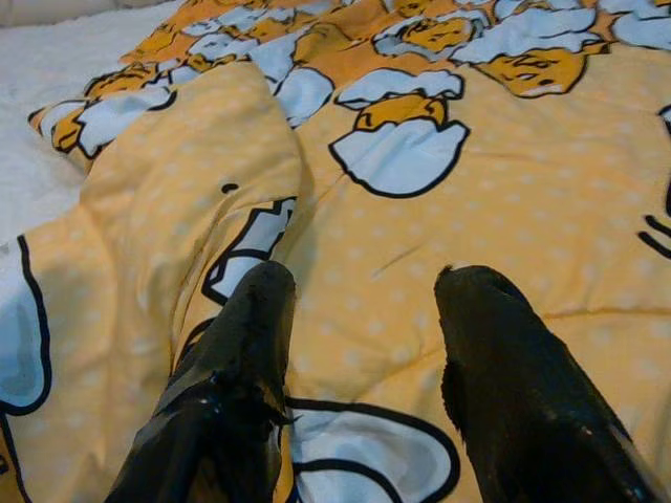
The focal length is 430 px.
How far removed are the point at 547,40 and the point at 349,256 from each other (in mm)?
421

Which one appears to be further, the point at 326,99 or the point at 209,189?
the point at 326,99

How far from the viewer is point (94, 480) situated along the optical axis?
245mm

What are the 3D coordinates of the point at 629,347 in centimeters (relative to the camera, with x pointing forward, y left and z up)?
(23.5, -16.7, -5.4)

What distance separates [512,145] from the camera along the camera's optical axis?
36.3 centimetres

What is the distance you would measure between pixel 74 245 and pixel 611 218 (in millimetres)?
416

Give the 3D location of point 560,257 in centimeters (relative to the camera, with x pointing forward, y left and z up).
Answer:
(27.3, -14.9, -0.4)

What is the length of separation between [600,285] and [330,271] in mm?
171

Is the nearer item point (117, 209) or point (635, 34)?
point (117, 209)

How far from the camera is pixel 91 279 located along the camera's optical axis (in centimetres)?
32.8

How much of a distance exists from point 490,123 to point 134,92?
369 mm

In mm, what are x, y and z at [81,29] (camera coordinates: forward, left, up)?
(1036, 614, 545)

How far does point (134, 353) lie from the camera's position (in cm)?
25.8

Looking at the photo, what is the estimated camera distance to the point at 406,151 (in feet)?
1.252

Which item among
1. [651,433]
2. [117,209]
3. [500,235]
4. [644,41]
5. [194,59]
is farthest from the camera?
[194,59]

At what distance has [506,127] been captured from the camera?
383 mm

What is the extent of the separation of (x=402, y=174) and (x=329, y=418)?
210 millimetres

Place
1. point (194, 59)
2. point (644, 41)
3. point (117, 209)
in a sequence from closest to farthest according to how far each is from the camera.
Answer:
point (117, 209) < point (644, 41) < point (194, 59)

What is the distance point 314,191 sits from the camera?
0.363 m

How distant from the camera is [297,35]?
2.062ft

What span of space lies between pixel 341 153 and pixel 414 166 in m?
0.073

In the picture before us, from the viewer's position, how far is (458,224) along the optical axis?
30.9 centimetres

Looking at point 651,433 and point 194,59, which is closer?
point 651,433
